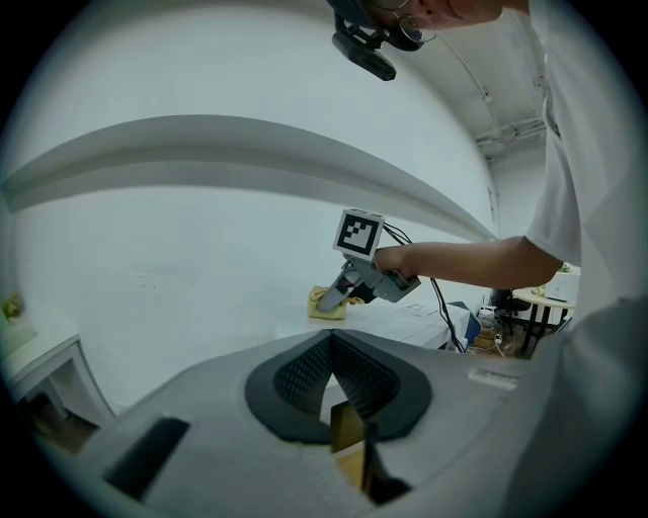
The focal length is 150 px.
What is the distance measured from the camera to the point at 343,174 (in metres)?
0.625

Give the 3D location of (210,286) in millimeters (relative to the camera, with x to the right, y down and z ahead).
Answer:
(-382, 96, 430)

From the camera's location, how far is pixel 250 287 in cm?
48.4

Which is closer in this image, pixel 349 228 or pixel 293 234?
pixel 349 228

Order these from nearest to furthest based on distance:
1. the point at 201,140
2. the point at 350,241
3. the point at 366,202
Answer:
the point at 350,241 → the point at 201,140 → the point at 366,202

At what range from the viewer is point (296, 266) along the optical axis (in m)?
0.548

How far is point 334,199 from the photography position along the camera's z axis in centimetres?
60.8

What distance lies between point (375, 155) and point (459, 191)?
2.804 ft

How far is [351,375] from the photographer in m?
0.081

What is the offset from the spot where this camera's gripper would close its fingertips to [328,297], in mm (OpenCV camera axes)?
(-3, 18, 156)

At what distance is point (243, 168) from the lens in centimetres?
46.0

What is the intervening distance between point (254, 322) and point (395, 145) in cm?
96.8

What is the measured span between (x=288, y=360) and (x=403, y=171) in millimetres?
806

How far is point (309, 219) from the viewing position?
56.5 centimetres

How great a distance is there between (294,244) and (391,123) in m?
0.776

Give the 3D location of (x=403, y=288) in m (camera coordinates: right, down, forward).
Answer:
(0.128, 0.051, 0.235)

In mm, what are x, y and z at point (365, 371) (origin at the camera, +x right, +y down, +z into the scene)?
(21, 63, 71)

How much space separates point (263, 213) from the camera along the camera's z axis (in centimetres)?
49.8

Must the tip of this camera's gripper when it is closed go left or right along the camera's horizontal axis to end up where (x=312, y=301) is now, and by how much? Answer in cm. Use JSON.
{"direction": "left", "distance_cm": 3.4}

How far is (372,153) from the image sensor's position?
537 millimetres

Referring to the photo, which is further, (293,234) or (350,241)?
(293,234)

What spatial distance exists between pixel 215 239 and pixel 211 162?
11.00 inches

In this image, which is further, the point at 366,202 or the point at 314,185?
the point at 366,202

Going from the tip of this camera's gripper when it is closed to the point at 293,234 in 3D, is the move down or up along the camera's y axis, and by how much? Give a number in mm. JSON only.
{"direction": "up", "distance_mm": 140}

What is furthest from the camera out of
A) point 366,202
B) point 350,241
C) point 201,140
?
point 366,202

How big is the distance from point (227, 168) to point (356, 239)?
53.0 cm

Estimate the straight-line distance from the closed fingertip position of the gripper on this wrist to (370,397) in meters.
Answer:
0.053
